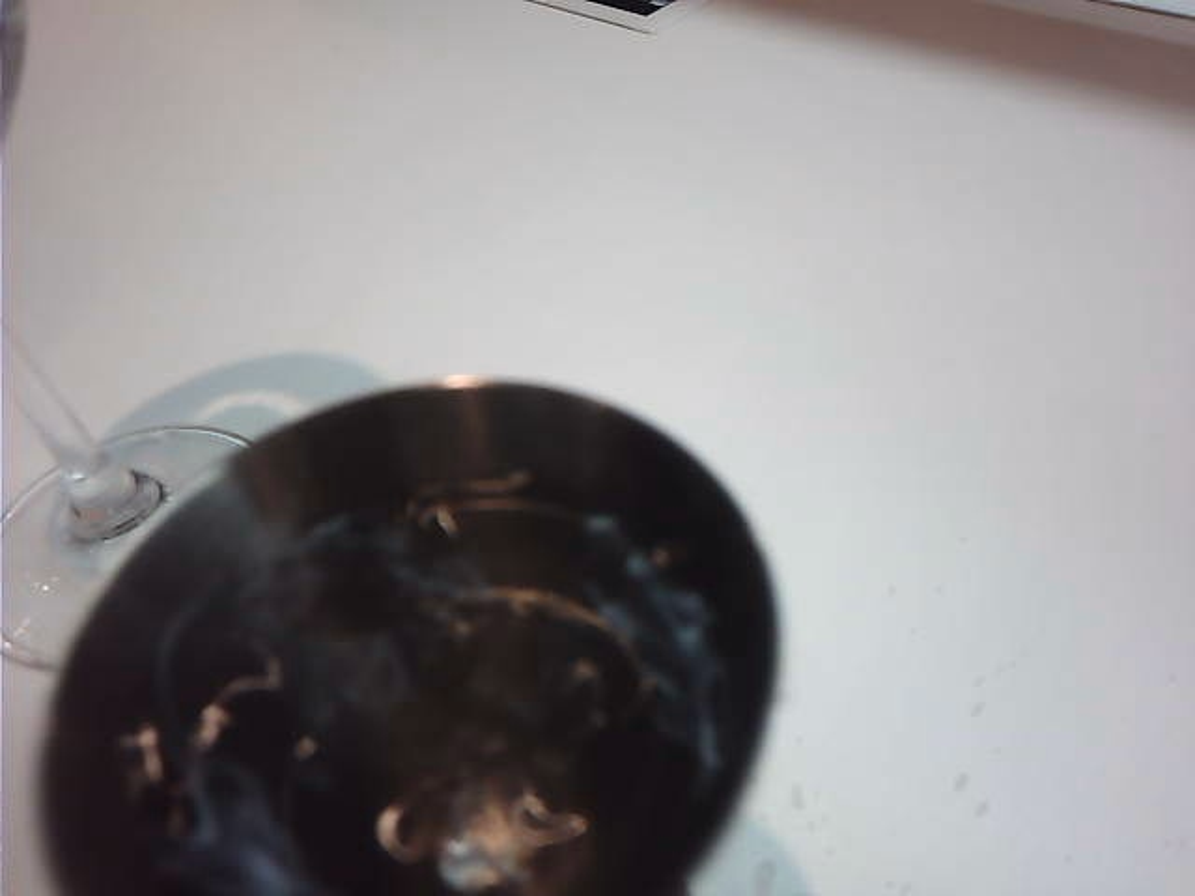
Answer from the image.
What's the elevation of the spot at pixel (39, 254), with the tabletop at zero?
0 millimetres
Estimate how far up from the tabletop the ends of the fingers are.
73 millimetres
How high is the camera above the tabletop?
168 millimetres
